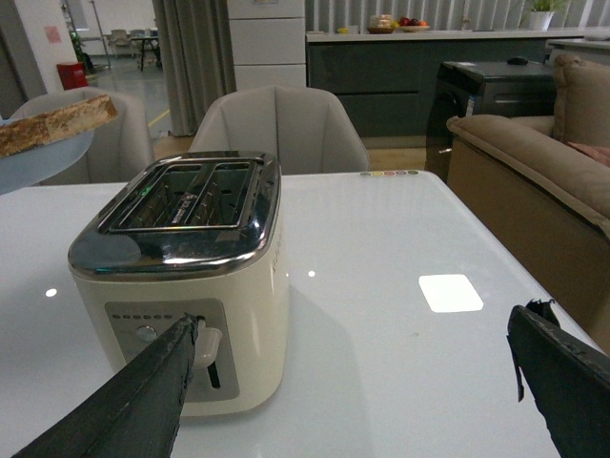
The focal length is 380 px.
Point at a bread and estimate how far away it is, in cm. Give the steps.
Pixel: (26, 134)
Edge pixels: (51, 111), (60, 139)
Apparent size = sqrt((60 - 51)**2 + (139 - 111)**2) = 29 px
Real size ~ 2.2 cm
Distance from the camera = focal length * real size / apparent size = 380 * 2.2 / 29 = 28.8 cm
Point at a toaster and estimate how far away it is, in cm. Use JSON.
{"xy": [187, 239], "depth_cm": 27.6}
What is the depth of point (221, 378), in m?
0.307
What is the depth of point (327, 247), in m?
0.627
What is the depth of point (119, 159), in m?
1.017
